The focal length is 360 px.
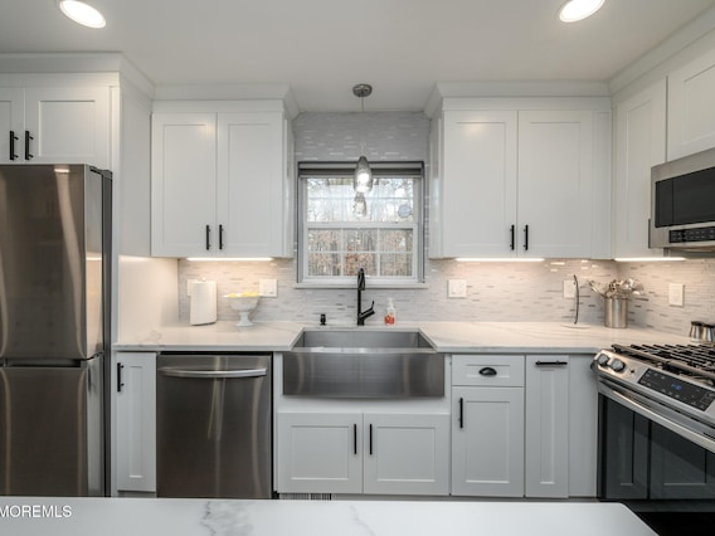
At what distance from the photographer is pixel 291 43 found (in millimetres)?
1800

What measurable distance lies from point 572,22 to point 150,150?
7.71 feet

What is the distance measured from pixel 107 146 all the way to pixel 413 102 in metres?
1.86

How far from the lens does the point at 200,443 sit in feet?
5.96

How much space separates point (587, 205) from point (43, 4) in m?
2.93

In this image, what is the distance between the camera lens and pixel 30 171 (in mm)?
1677

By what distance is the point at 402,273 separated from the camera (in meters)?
2.69

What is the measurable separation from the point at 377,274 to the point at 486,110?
128 cm

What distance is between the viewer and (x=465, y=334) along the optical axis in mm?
2151

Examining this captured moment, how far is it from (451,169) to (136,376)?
6.98ft

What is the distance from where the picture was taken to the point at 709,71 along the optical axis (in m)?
1.63

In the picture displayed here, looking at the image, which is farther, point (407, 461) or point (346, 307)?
point (346, 307)

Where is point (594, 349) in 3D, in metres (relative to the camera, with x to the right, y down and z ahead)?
(1.18, 0.41, 1.83)

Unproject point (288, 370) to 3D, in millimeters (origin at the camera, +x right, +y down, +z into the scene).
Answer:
(-356, 531, 1861)

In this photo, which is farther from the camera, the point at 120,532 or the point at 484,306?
the point at 484,306

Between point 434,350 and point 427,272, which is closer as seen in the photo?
point 434,350

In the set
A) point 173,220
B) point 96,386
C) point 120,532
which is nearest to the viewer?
point 120,532

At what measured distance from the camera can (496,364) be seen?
6.10 ft

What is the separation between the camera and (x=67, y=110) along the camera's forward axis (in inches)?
74.9

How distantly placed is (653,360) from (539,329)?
81 centimetres

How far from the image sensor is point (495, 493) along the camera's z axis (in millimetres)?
1846

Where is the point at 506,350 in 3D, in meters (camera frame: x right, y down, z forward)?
(0.75, 0.42, 1.85)

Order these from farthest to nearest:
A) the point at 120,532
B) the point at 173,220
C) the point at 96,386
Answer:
the point at 173,220
the point at 96,386
the point at 120,532
